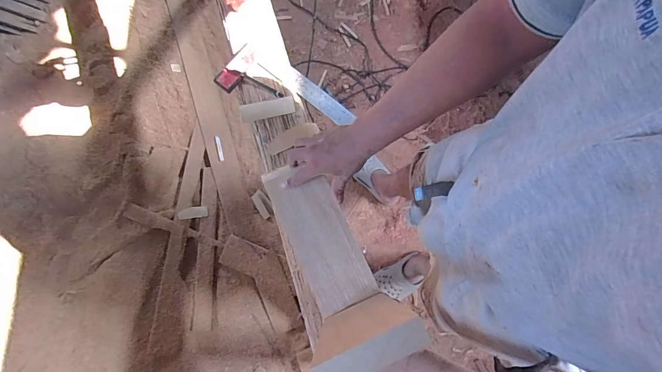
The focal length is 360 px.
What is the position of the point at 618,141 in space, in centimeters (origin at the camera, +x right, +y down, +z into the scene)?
(17.6, -2.7, 21.8)

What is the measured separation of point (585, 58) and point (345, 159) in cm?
35.0

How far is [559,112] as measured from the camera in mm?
285

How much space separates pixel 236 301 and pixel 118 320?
423 millimetres

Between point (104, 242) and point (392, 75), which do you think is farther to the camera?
point (392, 75)

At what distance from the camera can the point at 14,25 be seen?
1.71 meters

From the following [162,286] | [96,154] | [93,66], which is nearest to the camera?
[162,286]

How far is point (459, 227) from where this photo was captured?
0.41 meters

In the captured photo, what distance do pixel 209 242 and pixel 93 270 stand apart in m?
0.44

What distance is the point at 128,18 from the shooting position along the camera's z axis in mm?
1692

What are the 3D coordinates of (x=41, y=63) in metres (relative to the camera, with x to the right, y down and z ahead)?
(-1.349, -0.570, 1.656)

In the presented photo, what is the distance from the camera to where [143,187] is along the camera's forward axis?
1.42m

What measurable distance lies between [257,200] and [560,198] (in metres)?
1.26

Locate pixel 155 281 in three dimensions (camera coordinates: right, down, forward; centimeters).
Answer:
(-65.4, 35.7, 132.3)

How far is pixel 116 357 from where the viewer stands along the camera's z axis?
1.25 metres

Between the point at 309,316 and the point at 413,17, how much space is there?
1.56m

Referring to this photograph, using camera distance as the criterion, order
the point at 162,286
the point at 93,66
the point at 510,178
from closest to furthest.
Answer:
1. the point at 510,178
2. the point at 162,286
3. the point at 93,66

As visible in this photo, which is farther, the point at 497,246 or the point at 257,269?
the point at 257,269

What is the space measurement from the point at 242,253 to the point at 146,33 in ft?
3.72

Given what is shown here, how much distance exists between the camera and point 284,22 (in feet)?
5.64

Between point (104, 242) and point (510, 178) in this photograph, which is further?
point (104, 242)

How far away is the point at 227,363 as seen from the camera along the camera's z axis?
1260 mm

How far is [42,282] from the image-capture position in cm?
133.8
